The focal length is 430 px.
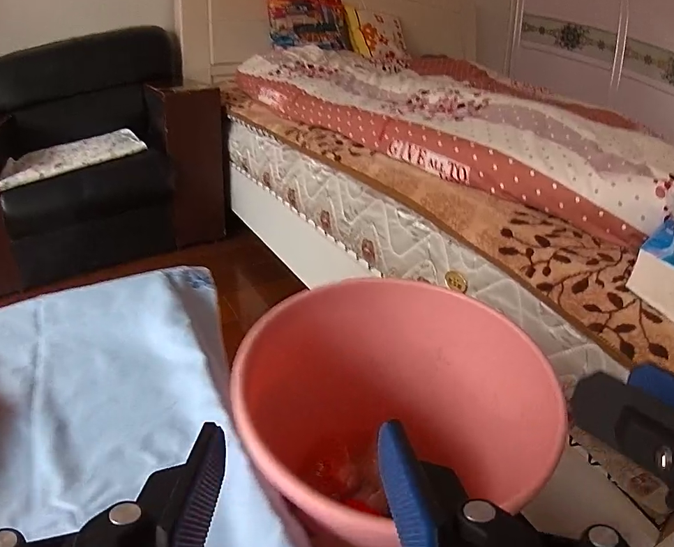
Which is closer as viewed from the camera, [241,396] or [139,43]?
[241,396]

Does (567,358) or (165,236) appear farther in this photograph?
(165,236)

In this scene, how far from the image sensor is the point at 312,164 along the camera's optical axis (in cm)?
94.9

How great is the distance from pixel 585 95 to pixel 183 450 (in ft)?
9.905

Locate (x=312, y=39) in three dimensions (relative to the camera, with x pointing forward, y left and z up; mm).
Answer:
(1719, 88, 1052)

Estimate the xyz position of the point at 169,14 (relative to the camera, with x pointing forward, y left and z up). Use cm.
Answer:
(156.3, 70.8, 118.5)

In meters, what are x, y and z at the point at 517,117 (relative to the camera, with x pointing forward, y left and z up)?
(0.691, -0.324, 0.286)

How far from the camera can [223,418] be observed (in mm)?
257

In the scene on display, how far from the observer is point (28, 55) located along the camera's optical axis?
1.220 m

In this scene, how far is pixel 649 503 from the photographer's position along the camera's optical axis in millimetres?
393

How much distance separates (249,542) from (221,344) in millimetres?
174

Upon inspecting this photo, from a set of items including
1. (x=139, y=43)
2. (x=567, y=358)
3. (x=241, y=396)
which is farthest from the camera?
(x=139, y=43)

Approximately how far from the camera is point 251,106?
1.227 metres

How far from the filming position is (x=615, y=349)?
16.24 inches

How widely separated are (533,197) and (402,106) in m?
0.440

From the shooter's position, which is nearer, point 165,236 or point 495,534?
point 495,534

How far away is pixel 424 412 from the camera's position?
40.0cm

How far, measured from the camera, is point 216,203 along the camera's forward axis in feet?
4.567

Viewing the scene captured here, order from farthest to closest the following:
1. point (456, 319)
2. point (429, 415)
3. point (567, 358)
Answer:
point (567, 358), point (429, 415), point (456, 319)

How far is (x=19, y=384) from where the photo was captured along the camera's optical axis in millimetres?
266

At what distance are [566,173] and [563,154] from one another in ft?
0.169

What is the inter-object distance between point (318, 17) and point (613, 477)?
1.963 metres

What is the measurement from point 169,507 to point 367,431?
0.370m
